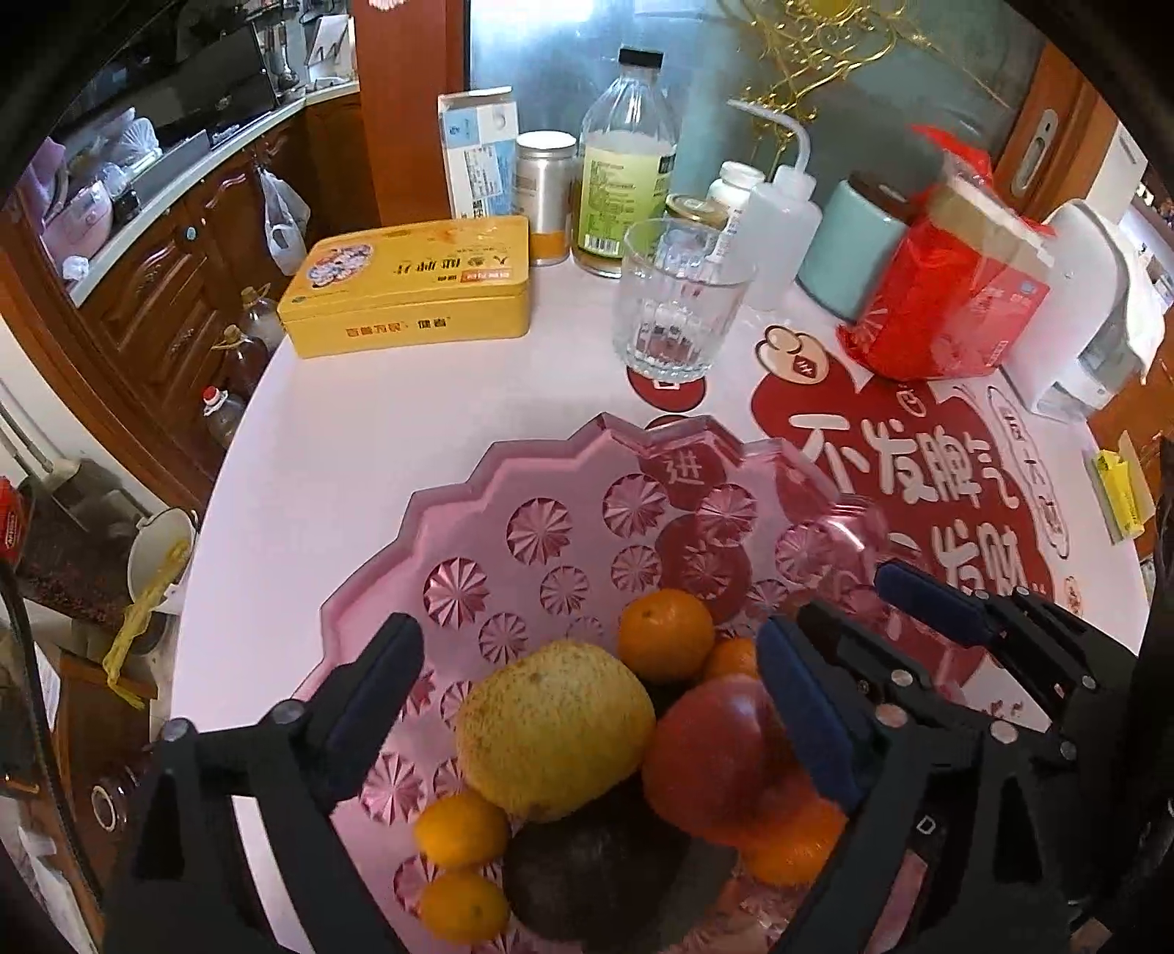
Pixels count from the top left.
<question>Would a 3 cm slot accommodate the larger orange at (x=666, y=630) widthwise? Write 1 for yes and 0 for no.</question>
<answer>0</answer>
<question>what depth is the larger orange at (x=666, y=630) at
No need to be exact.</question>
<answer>7 in</answer>
